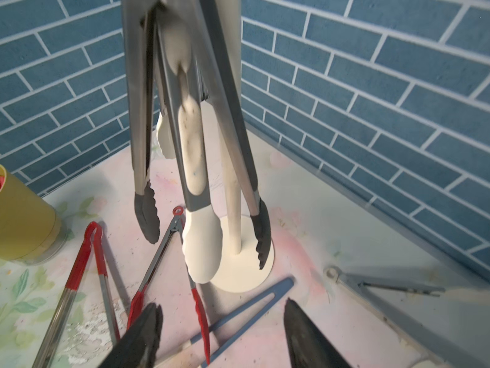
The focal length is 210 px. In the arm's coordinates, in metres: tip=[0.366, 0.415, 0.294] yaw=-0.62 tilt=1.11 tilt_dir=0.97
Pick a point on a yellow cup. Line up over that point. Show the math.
Yellow cup: at (16, 229)
Going straight down, the gripper lands at: (224, 344)
Error right in the picture ≈ -0.331 m
Error up in the picture ≈ 0.136 m
Picture right, in the arm's axes = (cos(yaw), sin(yaw)) = (cos(-0.62), sin(-0.62)) = (0.814, -0.581)
Picture up, in the arm's axes = (-sin(yaw), cos(yaw)) = (0.581, 0.814)
Move = error right × picture right + error up × picture up = -0.331 × (0.814, -0.581) + 0.136 × (0.581, 0.814) = (-0.190, 0.303) m
Target = tip + move = (0.366, 0.415) + (-0.190, 0.303) = (0.176, 0.718) m
Distance to move = √((-0.190)² + 0.303²) = 0.358 m
Lined up already (within 0.02 m)? 0.358 ≥ 0.02, so no
